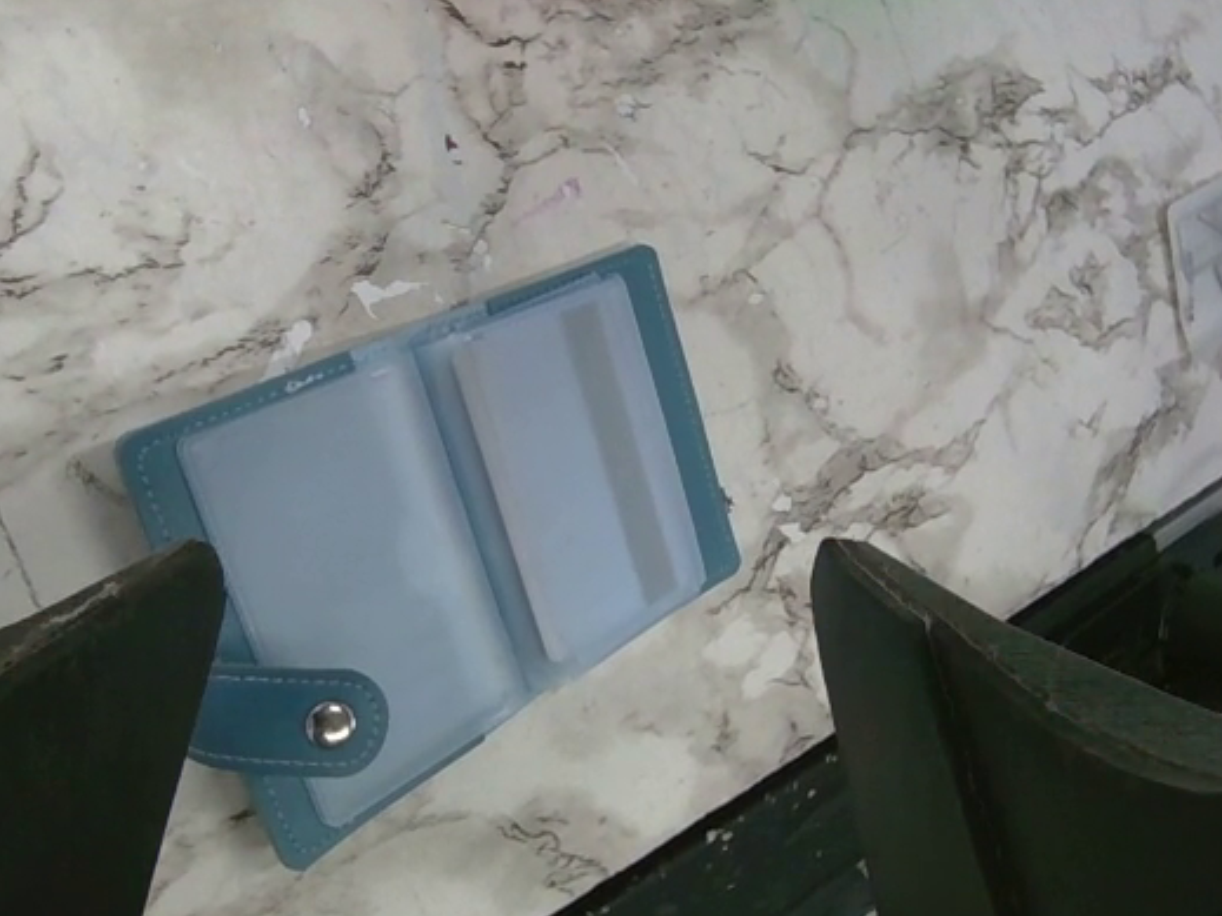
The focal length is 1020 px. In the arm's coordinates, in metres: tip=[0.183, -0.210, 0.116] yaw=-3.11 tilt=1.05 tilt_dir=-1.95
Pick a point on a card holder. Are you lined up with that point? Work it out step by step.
Card holder: pixel (453, 502)
Spot straight below the gripper: (291, 536)
Offset right in the image: about 0.042 m
Offset up in the image: about 0.007 m
Image right, in the arm's axes = (cos(yaw), sin(yaw)) = (cos(-3.11), sin(-3.11)) = (-1.000, -0.032)
Image up, in the arm's axes = (-sin(yaw), cos(yaw)) = (0.032, -1.000)
Move = offset right * image right + offset up * image up = 0.042 * (-1.000, -0.032) + 0.007 * (0.032, -1.000) = (-0.042, -0.008) m
Goal = tip + move = (0.183, -0.210) + (-0.042, -0.008) = (0.141, -0.218) m
Length of the move = sqrt((-0.042)^2 + (-0.008)^2) = 0.043 m
Lined up (within 0.02 m)? 0.043 >= 0.02, so no
